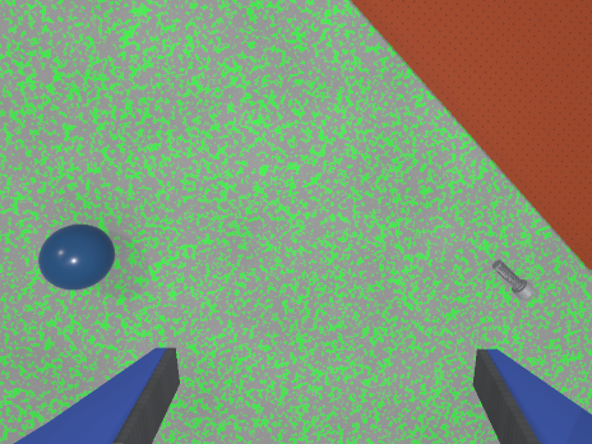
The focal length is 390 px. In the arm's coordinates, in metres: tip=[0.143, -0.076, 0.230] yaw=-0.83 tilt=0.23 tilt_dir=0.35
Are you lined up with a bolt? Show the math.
Bolt: pixel (516, 283)
Going straight down, the gripper lands at: (303, 234)
Error right in the picture ≈ 0.149 m
Error up in the picture ≈ -0.035 m
Picture right, in the arm's axes = (cos(yaw), sin(yaw)) = (cos(-0.83), sin(-0.83)) = (0.675, -0.738)
Picture up, in the arm's axes = (-sin(yaw), cos(yaw)) = (0.738, 0.675)
Move = error right × picture right + error up × picture up = 0.149 × (0.675, -0.738) + (-0.035) × (0.738, 0.675) = (0.075, -0.134) m
Goal = tip + move = (0.143, -0.076) + (0.075, -0.134) = (0.218, -0.210) m
Length of the move = √(0.075² + (-0.134)²) = 0.154 m
Lined up (within 0.02 m)? 0.154 ≥ 0.02, so no
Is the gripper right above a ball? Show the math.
Ball: pixel (77, 257)
Going straight down, the gripper lands at: (303, 234)
Error right in the picture ≈ -0.130 m
Error up in the picture ≈ -0.004 m
Picture right, in the arm's axes = (cos(yaw), sin(yaw)) = (cos(-0.83), sin(-0.83)) = (0.675, -0.738)
Picture up, in the arm's axes = (-sin(yaw), cos(yaw)) = (0.738, 0.675)
Move = error right × picture right + error up × picture up = -0.130 × (0.675, -0.738) + (-0.004) × (0.738, 0.675) = (-0.091, 0.093) m
Goal = tip + move = (0.143, -0.076) + (-0.091, 0.093) = (0.052, 0.017) m
Length of the move = √((-0.091)² + 0.093²) = 0.130 m
Lined up (within 0.02 m)? 0.130 ≥ 0.02, so no
